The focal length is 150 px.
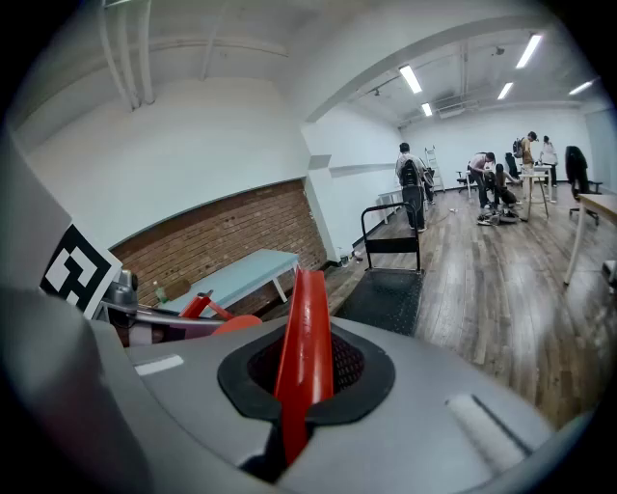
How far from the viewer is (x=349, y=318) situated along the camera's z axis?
3.272 feet

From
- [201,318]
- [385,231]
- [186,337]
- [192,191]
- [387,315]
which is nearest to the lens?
[186,337]

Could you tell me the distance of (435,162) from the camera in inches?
157.23

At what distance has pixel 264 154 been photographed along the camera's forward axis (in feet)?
4.799

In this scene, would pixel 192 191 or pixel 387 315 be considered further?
pixel 192 191

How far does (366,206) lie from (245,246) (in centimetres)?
251.2

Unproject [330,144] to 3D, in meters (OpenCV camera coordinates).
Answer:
(0.347, -1.754, 2.198)

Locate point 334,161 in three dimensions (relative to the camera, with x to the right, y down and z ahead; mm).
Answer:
(405, -1424, 2240)

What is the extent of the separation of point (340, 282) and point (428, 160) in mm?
6039

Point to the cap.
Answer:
(237, 326)

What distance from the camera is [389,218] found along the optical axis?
11.562 ft

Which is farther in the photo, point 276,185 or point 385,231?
point 385,231

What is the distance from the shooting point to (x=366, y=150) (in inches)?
113.14

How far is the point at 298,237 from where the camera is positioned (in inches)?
76.16

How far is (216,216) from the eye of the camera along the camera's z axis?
4.374 feet

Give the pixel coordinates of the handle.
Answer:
(305, 351)

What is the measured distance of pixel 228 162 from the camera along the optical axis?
4.092 feet

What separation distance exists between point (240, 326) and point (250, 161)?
5.605 feet

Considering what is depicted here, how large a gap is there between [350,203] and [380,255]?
1120 millimetres
